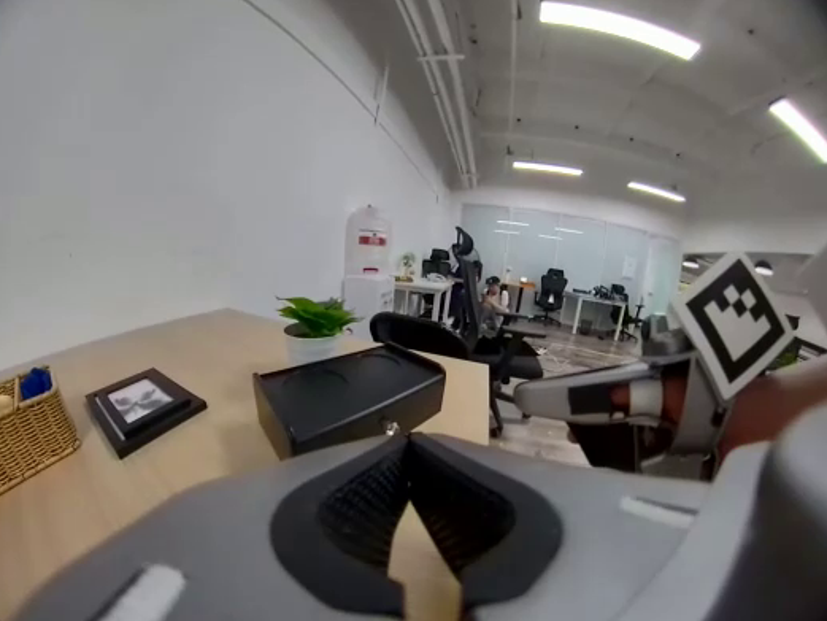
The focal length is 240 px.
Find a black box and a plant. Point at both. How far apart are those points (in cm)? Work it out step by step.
Black box: pixel (316, 405), depth ~ 25.3 cm
Plant: pixel (326, 318), depth ~ 39.7 cm
Difference across the image ~ 10.5 cm
Depth difference = 39.7 - 25.3 = 14.4 cm
Distance = sqrt(difference across the image**2 + depth difference**2) = sqrt(10.5**2 + 14.4**2) = 17.8 cm
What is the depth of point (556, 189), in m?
3.849
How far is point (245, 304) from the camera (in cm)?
94.8
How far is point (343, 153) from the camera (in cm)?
137.1
